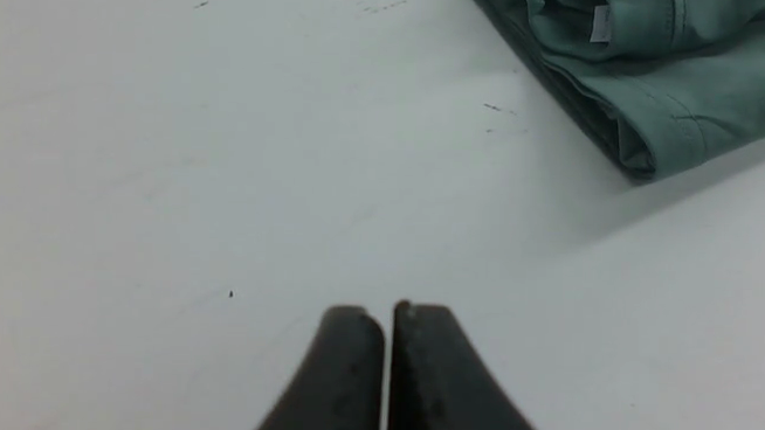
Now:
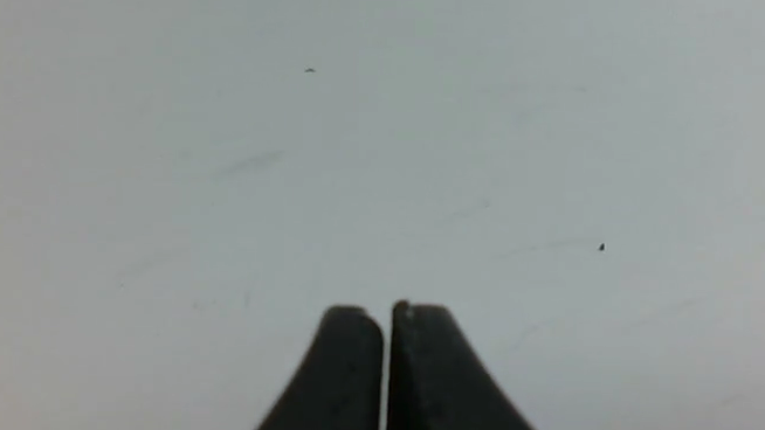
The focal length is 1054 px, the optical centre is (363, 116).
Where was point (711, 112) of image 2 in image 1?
[284, 157]
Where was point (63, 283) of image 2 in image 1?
out of view
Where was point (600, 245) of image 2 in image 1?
[229, 294]
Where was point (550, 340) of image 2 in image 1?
[205, 384]
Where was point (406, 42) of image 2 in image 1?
[34, 156]
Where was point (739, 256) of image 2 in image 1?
[322, 272]
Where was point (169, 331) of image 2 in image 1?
out of view
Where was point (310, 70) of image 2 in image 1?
out of view
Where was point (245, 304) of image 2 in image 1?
out of view
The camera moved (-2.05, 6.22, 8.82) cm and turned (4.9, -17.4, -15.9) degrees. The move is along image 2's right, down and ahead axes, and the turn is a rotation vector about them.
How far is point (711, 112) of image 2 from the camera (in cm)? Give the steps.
In image 1: (284, 157)
Lens distortion: small
Corrected for the turn = (284, 157) rotated by (-4.9, 17.4, 15.9) degrees = (584, 271)
Shift in y = 271 - 112 = 159 px
Pixels from centre = 271 - 116 = 155 px
Depth = (focal length * move down - pixels from centre * move ahead) / shift = (1054 * 6.22 - 155 * 8.82) / 159 = (6555.88 - 1367.1) / 159 = 5188.78 / 159 = 32.6 cm
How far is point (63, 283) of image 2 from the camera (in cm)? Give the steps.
In image 1: out of view, so can't triangulate
Estimated depth: about 30.8 cm
